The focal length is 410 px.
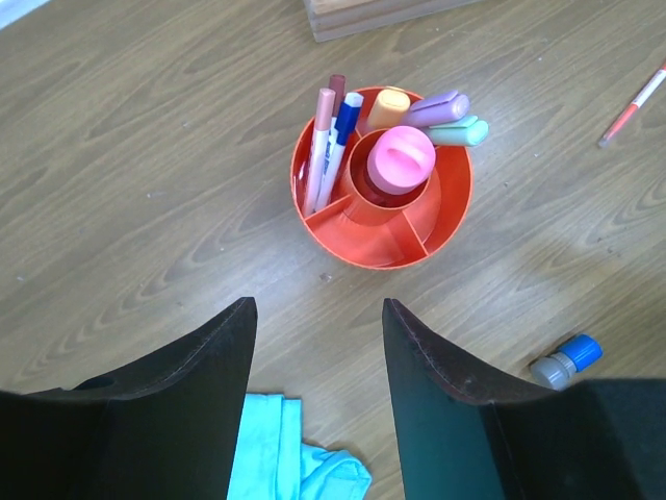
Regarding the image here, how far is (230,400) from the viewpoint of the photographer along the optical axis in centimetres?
11.2

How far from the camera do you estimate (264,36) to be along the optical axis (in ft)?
1.399

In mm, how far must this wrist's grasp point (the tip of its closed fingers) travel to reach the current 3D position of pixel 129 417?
94

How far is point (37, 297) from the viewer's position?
0.414 metres

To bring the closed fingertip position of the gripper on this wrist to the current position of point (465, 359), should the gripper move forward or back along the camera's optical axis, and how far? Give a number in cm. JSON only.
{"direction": "back", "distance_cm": 6.0}

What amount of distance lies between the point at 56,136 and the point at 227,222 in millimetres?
200

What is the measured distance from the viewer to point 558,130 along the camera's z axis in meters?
0.429

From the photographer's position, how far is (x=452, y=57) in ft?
1.409

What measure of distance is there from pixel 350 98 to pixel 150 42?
25.8 cm

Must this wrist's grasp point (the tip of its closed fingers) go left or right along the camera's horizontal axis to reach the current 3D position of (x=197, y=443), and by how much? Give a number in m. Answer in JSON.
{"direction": "left", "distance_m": 0.023}

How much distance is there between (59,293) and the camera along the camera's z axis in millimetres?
415

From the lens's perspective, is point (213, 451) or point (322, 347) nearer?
point (213, 451)

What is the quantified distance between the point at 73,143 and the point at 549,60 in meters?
0.510

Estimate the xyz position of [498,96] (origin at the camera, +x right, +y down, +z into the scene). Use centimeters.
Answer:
(17.3, -16.8, 42.9)

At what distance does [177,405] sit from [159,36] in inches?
18.13

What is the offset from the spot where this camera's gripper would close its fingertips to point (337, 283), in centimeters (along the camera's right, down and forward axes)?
(0.8, 1.1, 27.1)

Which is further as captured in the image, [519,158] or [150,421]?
[519,158]

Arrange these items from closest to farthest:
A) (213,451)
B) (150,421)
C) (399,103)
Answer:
(150,421), (213,451), (399,103)

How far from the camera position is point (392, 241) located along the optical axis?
395mm

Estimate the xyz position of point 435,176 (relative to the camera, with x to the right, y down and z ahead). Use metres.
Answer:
(0.096, -0.076, 0.394)

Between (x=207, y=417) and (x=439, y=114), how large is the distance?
0.919ft

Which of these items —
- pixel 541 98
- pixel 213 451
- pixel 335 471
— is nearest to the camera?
pixel 213 451

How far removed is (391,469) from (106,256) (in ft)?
1.199

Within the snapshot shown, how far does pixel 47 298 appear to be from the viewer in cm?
41.4

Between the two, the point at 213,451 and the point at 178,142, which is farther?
the point at 178,142

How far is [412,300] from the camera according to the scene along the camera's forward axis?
1.381ft

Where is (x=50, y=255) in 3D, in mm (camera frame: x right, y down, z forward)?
(-294, 1, 415)
